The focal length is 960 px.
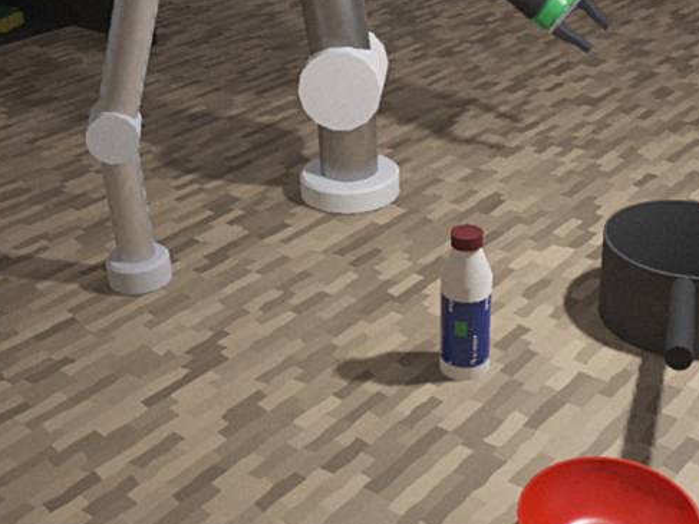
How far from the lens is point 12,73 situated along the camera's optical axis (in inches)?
71.61

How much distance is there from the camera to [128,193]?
3.446 ft

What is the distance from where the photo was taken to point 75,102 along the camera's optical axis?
1.668 m

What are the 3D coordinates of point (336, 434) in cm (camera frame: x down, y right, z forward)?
(15.7, -1.2, 87.2)

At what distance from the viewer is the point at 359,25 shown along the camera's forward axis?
3.833ft

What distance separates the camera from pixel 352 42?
3.835 ft

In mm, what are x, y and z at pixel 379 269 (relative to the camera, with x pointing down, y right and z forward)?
(8, 36, 1127)

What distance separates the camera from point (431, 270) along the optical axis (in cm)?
111.8

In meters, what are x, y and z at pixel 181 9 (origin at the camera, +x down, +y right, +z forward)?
(-0.570, -0.379, 2.174)

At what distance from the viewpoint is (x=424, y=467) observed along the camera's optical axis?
828 millimetres

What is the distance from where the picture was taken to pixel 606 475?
2.519ft

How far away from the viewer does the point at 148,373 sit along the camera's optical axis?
0.967m

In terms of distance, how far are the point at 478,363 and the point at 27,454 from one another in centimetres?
42.5
